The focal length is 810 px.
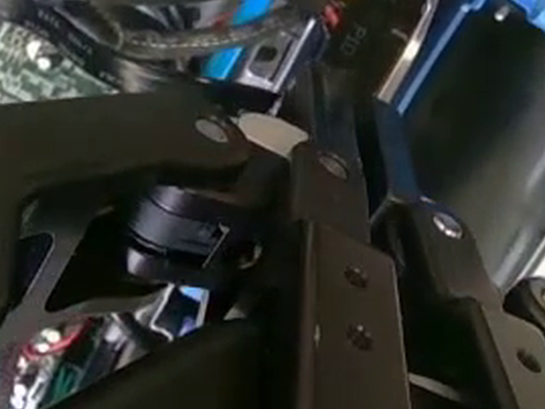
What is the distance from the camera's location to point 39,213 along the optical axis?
0.090m

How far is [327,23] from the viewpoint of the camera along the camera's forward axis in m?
0.167

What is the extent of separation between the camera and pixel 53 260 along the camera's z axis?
0.097 metres

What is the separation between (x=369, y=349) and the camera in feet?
0.281

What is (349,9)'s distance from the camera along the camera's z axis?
165 mm

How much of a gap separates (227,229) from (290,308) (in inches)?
0.99

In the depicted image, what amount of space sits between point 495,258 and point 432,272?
0.322 feet

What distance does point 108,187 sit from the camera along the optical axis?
0.319 ft

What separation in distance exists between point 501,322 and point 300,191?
1.25 inches

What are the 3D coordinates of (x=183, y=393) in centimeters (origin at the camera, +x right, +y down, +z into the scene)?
(-0.9, 1.8, 7.9)

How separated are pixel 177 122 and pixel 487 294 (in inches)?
1.98

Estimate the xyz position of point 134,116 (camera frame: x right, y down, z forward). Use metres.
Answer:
(-0.018, -0.012, 0.108)

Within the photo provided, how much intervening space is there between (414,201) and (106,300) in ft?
0.172

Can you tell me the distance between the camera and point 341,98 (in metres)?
0.152

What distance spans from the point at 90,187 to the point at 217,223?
21mm

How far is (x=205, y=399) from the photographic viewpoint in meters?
0.080

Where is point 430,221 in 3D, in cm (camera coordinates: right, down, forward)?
(2.5, 0.3, 12.6)

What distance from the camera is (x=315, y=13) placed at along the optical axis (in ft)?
0.548
